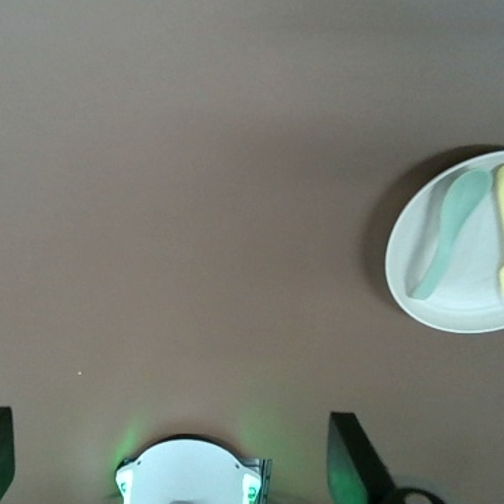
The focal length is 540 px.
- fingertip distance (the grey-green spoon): 418 millimetres
